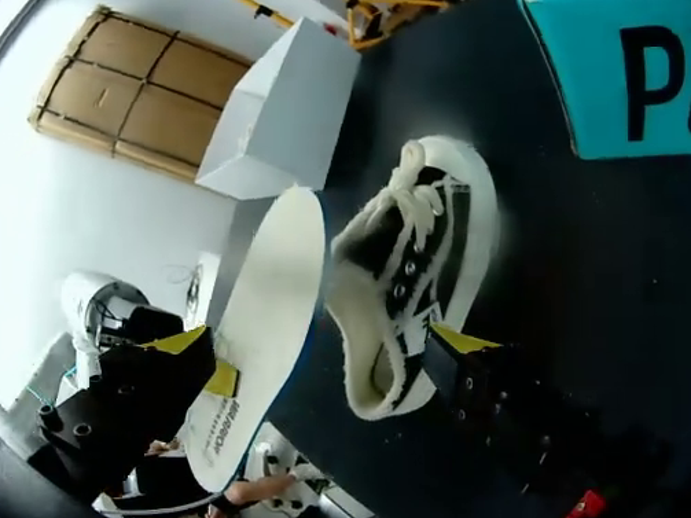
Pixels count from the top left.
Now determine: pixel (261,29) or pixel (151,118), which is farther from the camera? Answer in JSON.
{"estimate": "pixel (261,29)"}

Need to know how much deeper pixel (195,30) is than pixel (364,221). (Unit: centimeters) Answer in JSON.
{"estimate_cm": 88.2}

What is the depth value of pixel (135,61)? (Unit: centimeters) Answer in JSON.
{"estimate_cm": 94.5}

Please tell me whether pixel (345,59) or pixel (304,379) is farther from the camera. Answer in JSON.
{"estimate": "pixel (345,59)"}

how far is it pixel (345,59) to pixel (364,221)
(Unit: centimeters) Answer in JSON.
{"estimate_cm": 38.7}

